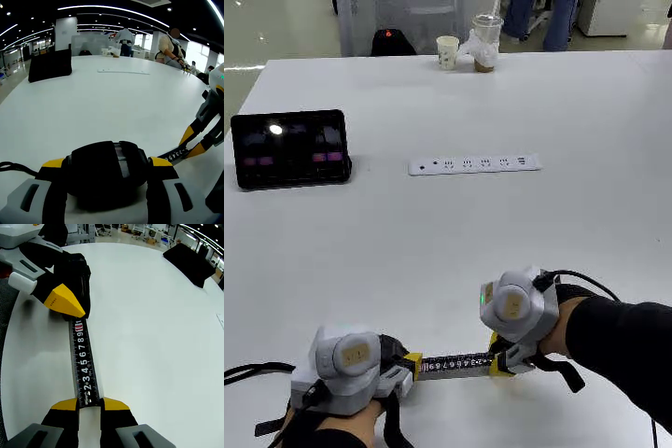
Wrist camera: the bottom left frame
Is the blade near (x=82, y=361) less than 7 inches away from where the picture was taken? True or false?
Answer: True
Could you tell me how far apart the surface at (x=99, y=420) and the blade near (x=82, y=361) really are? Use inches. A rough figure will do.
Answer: 3
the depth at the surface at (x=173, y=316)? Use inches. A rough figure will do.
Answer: 8
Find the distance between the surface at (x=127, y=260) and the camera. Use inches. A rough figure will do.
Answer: 11
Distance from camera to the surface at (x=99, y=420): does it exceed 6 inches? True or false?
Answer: False
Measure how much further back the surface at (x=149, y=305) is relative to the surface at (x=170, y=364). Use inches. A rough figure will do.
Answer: 2
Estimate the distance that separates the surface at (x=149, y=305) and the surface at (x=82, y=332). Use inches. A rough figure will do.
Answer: 5
